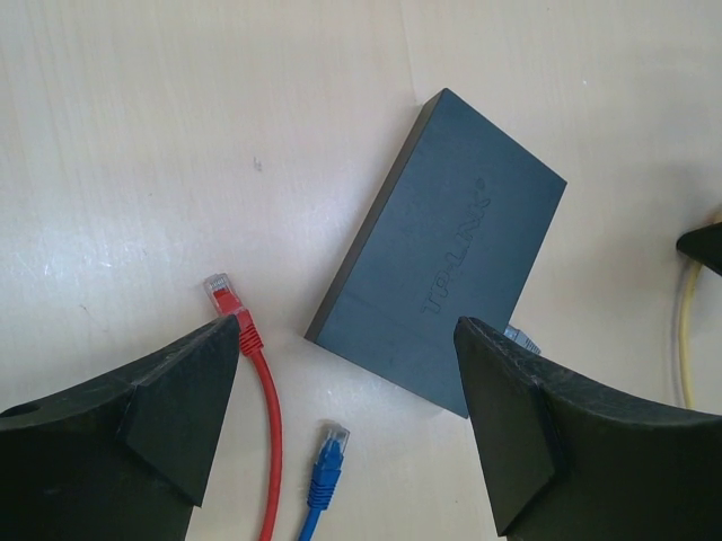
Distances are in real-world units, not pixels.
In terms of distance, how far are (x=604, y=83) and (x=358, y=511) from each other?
0.333 metres

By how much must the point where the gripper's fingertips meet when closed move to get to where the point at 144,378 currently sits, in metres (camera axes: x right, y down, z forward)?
(-0.040, 0.005, -0.058)

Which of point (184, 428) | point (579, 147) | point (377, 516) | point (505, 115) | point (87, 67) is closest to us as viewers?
point (184, 428)

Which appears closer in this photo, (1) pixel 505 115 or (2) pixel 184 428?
(2) pixel 184 428

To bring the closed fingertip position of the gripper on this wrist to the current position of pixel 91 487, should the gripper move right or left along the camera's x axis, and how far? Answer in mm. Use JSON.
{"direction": "left", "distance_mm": 37}

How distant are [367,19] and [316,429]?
23.5 cm

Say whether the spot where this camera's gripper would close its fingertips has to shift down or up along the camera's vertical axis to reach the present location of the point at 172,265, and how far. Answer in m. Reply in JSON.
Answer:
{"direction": "up", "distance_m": 0.022}

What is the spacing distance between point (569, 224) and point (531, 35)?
0.131 metres

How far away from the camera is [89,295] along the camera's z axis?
20.3cm

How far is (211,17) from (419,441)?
0.259 meters

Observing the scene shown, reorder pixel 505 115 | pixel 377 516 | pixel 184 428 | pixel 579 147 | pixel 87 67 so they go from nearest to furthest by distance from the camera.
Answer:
pixel 184 428, pixel 87 67, pixel 377 516, pixel 505 115, pixel 579 147

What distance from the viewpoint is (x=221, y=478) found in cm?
22.2

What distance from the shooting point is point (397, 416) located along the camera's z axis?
25.7 centimetres

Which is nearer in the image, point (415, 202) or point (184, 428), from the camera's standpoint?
point (184, 428)

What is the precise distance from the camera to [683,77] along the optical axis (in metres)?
0.347

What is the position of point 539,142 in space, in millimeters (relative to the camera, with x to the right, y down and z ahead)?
(119, -91, 296)

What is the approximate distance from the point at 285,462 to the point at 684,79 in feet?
1.339

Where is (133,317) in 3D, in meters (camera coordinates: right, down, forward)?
(-0.110, 0.019, 0.210)

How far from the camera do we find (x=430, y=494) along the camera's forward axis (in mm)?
264

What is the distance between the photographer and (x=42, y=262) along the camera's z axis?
0.197 m

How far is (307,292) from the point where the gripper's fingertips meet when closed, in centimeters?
9.3

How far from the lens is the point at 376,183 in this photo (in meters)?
0.254

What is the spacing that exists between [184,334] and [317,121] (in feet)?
0.436

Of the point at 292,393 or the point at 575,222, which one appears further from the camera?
the point at 575,222

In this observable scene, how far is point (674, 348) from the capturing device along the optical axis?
0.338 m

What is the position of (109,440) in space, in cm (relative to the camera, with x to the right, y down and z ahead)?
(-4.3, 2.8, 7.4)

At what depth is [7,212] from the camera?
193mm
